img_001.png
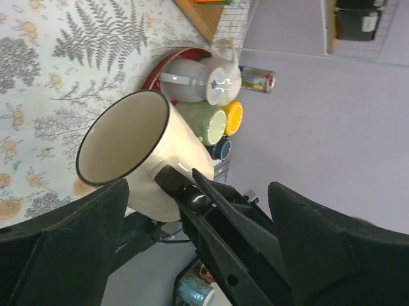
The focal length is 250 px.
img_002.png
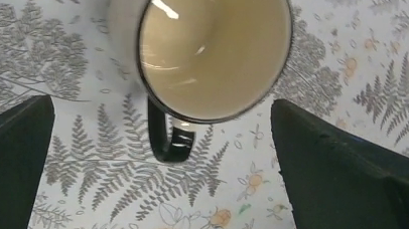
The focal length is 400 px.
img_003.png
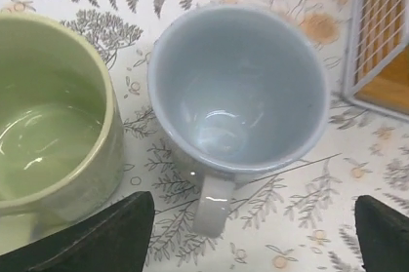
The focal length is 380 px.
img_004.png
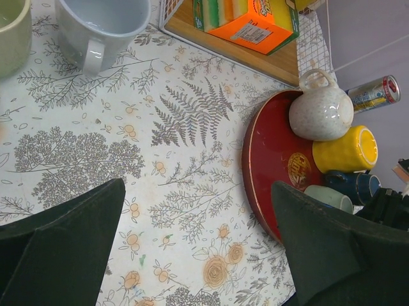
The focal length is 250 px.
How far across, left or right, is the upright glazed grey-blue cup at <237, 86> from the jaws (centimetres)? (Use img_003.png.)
That's 1 centimeter to the left.
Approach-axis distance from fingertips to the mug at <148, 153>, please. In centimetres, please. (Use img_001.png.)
Estimated 2 centimeters.
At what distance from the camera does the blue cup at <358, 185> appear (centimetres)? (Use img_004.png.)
Around 45 centimeters.
